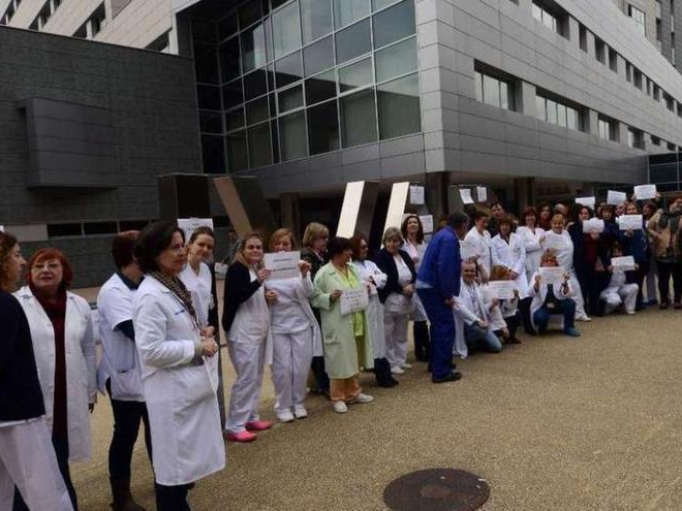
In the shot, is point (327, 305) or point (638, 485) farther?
point (327, 305)

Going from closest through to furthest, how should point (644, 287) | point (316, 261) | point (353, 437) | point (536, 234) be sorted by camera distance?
point (353, 437), point (316, 261), point (536, 234), point (644, 287)

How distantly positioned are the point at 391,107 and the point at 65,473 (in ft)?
53.3

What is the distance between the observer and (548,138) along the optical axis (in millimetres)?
23319

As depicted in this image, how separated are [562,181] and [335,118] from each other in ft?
40.6

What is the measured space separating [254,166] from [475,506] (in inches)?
855

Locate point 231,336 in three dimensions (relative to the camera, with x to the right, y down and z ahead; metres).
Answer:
(-0.92, 0.69, 4.92)

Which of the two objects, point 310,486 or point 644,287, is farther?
point 644,287

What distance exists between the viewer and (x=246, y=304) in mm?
4921

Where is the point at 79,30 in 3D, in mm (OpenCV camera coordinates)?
(-14582, -12587, 32769)

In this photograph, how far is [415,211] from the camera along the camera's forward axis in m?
13.4

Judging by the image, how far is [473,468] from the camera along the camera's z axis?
12.7 ft

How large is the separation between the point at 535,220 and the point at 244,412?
581cm

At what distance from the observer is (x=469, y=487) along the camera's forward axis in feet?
11.8

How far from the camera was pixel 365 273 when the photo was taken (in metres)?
6.18

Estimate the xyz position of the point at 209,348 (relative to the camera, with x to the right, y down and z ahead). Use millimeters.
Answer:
(-712, 505, 3142)

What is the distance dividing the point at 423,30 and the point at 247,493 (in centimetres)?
1580

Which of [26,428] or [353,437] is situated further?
[353,437]

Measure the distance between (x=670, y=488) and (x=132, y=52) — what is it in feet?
76.3

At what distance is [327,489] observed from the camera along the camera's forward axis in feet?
12.4

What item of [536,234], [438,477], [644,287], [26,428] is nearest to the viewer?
[26,428]

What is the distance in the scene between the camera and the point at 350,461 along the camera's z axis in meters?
4.18

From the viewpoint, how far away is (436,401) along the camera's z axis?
538cm
